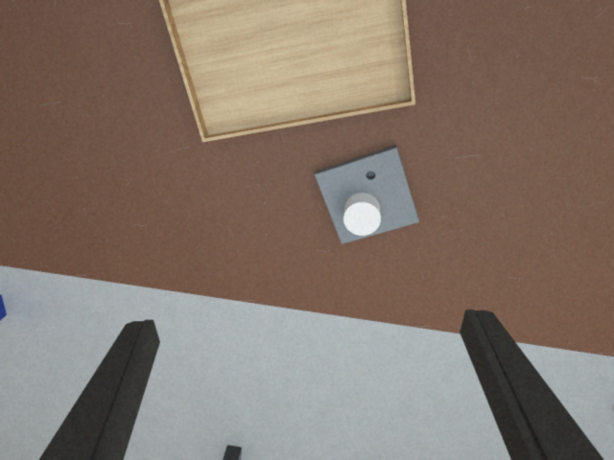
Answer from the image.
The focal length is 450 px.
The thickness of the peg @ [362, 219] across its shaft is 2.8 centimetres.
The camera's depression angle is 62 deg.
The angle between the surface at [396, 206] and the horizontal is 0 deg.
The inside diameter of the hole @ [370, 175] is 0.7 centimetres.
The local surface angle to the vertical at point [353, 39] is 90 deg.
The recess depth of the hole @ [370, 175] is 0.7 centimetres.
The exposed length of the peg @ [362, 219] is 1.9 centimetres.
